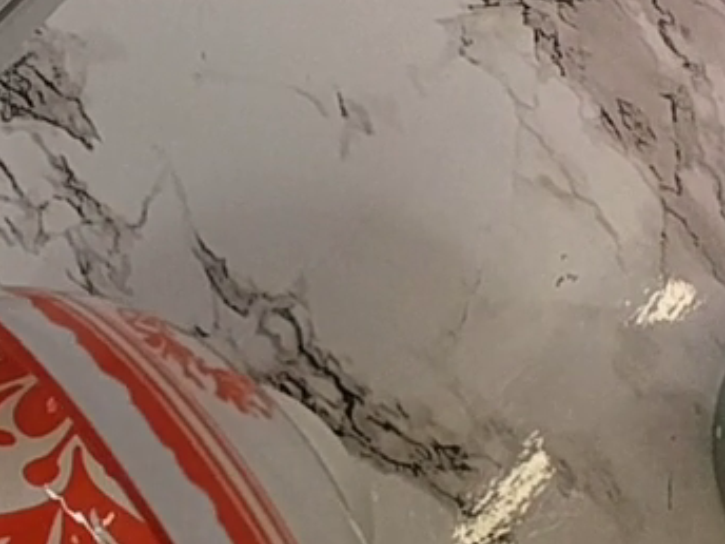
Are the camera and the surface at (300,87) separated by more than 40cm? Answer yes or no. Answer: No.
Distance from camera to the surface at (719,144): does it exceed 10cm? Answer yes or no. Answer: Yes.
Quick one: depth of the surface at (26,68)? Reply in plain English. Answer: Roughly 18.0cm from the viewpoint.
Let me know the depth of the surface at (540,91). Reply in plain English. Answer: 17.6cm from the camera.
Let me know the depth of the surface at (348,391). Reply in plain English. Answer: 16.2cm.
how far is it the surface at (511,262) to the surface at (719,144)
Reply in plain English. Answer: roughly 6.9cm
I want to know how far the surface at (511,262) is from the camera. Reply in plain English. Answer: It's about 16.7cm away.
What's the distance to the surface at (188,235) from the camera position? Reply in plain English. Answer: About 16.9cm from the camera.
